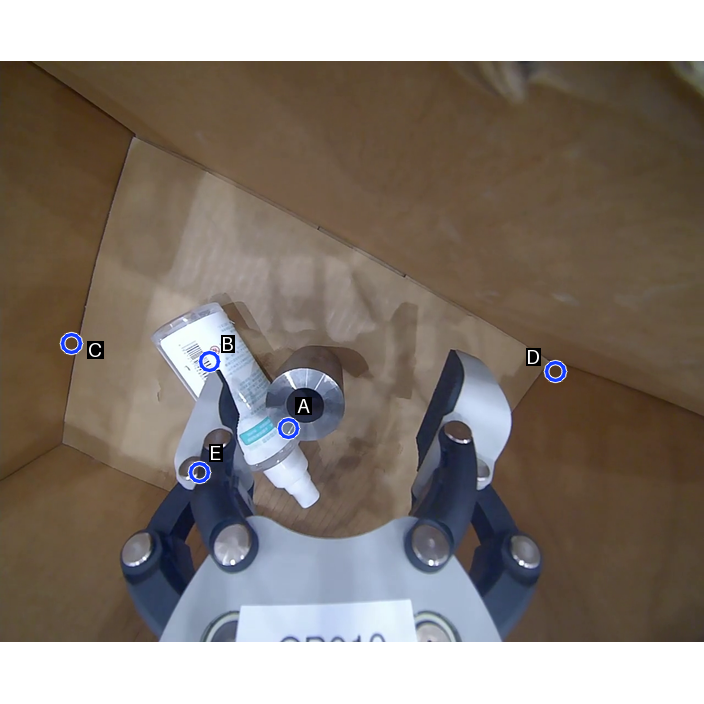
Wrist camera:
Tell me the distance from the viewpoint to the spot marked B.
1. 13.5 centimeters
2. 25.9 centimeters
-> 1
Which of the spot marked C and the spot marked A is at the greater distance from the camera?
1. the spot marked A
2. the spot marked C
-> 2
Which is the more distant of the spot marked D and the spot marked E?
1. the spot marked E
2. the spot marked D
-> 2
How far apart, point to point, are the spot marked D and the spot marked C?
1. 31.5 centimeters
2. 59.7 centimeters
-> 1
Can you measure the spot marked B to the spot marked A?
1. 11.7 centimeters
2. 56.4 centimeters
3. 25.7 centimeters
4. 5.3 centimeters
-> 4
